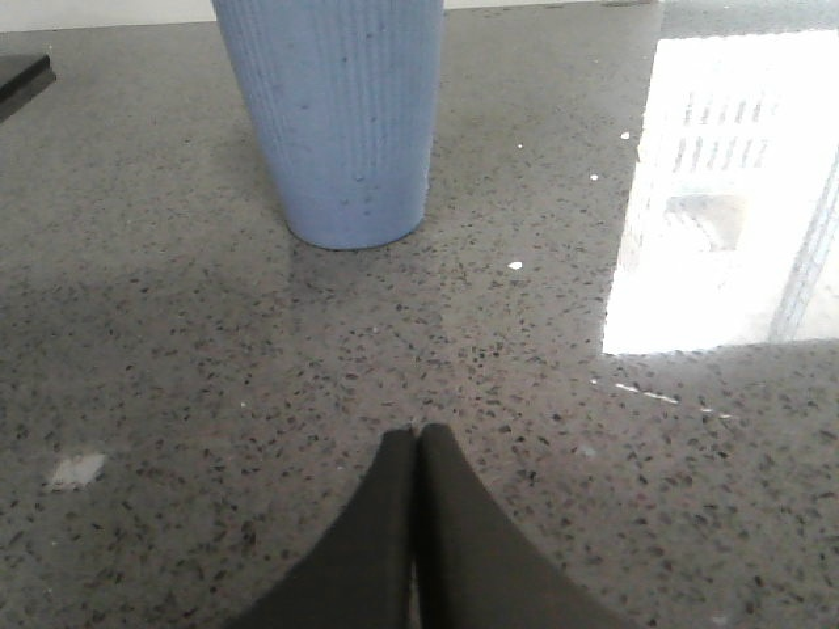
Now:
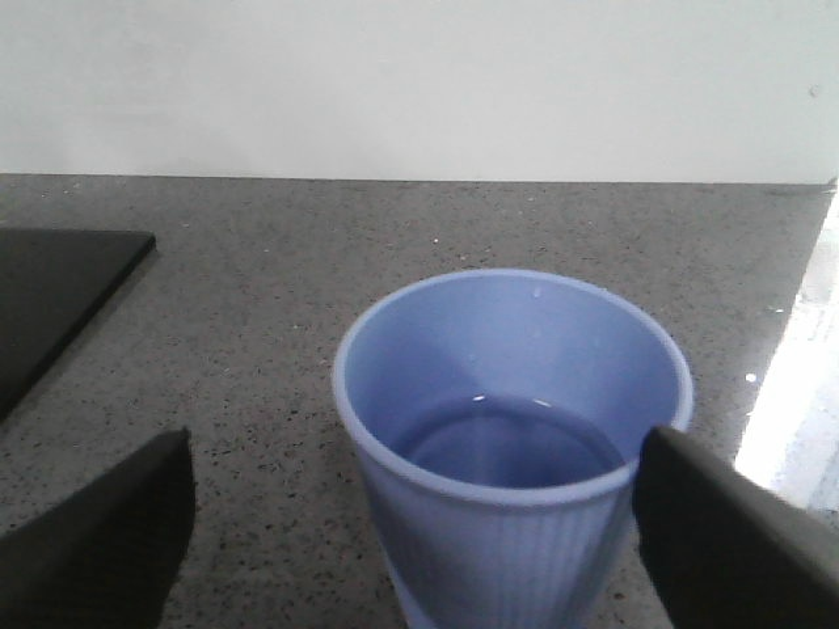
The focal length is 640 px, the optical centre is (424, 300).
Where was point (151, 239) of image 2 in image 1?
[45, 58]
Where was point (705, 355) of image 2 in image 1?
[541, 89]
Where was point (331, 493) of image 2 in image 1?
[221, 177]
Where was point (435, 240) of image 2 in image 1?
hidden
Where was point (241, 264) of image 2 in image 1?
[132, 70]
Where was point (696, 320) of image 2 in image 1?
[537, 72]
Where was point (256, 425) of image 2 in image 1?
[152, 150]
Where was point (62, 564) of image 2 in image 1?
on the gripper
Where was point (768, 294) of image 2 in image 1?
[598, 55]
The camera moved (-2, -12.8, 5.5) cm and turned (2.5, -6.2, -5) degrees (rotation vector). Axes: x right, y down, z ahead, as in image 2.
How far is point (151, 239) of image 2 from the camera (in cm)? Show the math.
In image 1: (45, 58)
Lens distortion: small
Corrected for the turn = (45, 58) rotated by (-2.5, 6.2, 5) degrees = (157, 74)
Shift in y = 74 - 239 = -165 px
Pixels from centre = 74 - 300 = -226 px
Depth = (focal length × move down - pixels from centre × move ahead) / shift = (640 × (-12.8) - (-226) × 5.5) / (-165) = (-8192 - (-1243)) / (-165) = -6949 / (-165) = 42.1 cm
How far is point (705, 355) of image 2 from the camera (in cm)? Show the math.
In image 1: (541, 89)
Lens distortion: small
Corrected for the turn = (541, 89) rotated by (-2.5, 6.2, 5) degrees = (629, 128)
Shift in y = 128 - 355 = -227 px
Pixels from centre = 128 - 300 = -172 px
Depth = (focal length × move down - pixels from centre × move ahead) / shift = (640 × (-12.8) - (-172) × 5.5) / (-227) = (-8192 - (-946)) / (-227) = -7246 / (-227) = 31.9 cm
